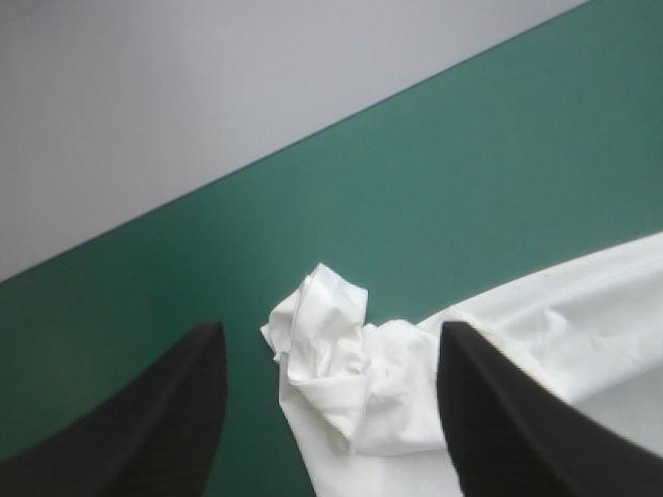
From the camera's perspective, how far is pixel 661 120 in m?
0.498

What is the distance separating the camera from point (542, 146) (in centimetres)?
50.0

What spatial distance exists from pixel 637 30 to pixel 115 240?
0.579m

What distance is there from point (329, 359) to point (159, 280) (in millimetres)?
181

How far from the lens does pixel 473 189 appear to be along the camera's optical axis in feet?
1.600

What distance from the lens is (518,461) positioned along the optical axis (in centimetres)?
7.6

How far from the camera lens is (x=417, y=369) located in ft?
1.385

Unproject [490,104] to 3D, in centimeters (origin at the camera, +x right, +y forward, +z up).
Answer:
(16.2, 52.9, 14.8)

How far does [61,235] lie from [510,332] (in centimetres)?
43.0

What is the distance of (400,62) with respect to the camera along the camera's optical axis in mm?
563

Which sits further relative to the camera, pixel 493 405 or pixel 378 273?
pixel 378 273

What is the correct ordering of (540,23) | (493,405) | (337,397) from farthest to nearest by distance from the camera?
(540,23)
(337,397)
(493,405)

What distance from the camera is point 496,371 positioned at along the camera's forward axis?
9.4cm

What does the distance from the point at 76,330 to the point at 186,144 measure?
8.33 inches

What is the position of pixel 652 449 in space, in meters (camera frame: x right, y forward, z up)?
(0.227, 0.381, -0.142)

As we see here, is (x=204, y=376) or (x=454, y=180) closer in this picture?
(x=204, y=376)

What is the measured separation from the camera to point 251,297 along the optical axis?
1.542ft

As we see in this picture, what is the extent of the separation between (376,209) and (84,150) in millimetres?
326

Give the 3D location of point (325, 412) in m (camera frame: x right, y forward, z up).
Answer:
(-0.005, 0.402, -0.123)

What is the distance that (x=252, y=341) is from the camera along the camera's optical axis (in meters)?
0.453

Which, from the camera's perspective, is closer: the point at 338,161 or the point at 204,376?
the point at 204,376

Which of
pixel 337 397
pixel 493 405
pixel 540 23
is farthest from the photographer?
pixel 540 23

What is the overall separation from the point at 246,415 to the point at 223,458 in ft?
0.114
